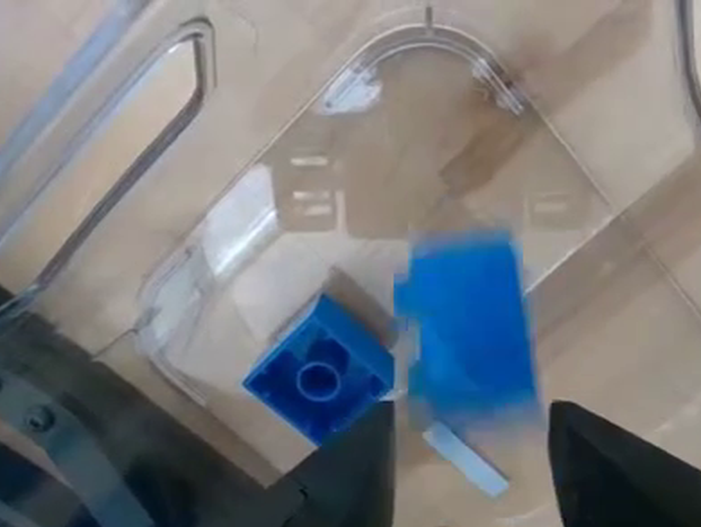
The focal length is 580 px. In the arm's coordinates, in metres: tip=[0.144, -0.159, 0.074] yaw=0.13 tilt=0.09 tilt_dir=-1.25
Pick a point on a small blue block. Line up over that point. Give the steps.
Small blue block: pixel (333, 375)
Spot straight below the gripper: (441, 279)
Offset right in the image ~ -0.035 m
Offset up in the image ~ -0.026 m
Image right, in the arm's axes = (cos(yaw), sin(yaw)) = (cos(0.13), sin(0.13)) = (0.992, 0.130)
Image up, in the arm's axes = (-sin(yaw), cos(yaw)) = (-0.130, 0.992)
Move = offset right * image right + offset up * image up = -0.035 * (0.992, 0.130) + (-0.026) * (-0.130, 0.992) = (-0.031, -0.030) m
Goal = tip + move = (0.144, -0.159) + (-0.031, -0.030) = (0.113, -0.189) m
Distance to move = sqrt((-0.031)**2 + (-0.030)**2) = 0.043 m
Lined up before the move (within 0.02 m)? 0.043 >= 0.02, so no
